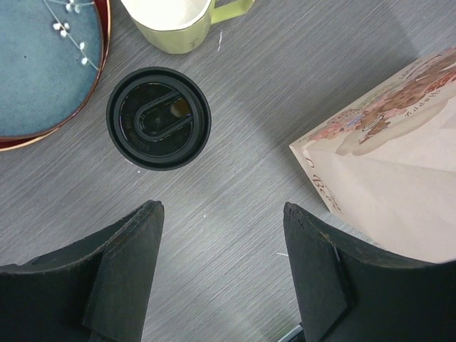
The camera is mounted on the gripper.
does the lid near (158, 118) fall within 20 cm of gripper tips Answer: Yes.
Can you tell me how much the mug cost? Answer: No, I can't tell its price from the picture.
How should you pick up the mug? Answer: Grip it gently by its handle, keeping it upright.
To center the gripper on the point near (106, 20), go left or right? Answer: Left.
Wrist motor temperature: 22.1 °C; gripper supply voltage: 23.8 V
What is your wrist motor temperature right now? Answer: It's 22.1 °C.
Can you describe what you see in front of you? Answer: I'm looking down at a grey wood-grain surface with a round black lid, a yellow-green mug, part of a blue plate with a branch design and a pale item with a floral pattern, with my two dark gripper fingers at the bottom.
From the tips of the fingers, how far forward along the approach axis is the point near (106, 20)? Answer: ~24 cm.
